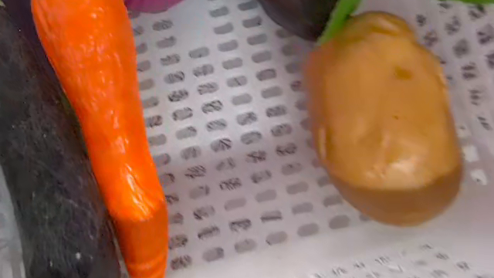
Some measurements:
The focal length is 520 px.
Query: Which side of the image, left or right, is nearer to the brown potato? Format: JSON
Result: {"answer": "right"}
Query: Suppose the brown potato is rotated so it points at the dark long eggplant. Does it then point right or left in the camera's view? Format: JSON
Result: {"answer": "left"}
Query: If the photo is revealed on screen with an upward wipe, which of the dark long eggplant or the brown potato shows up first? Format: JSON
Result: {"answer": "the dark long eggplant"}
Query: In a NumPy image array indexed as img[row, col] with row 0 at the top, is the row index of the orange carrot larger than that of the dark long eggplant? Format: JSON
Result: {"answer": "no"}
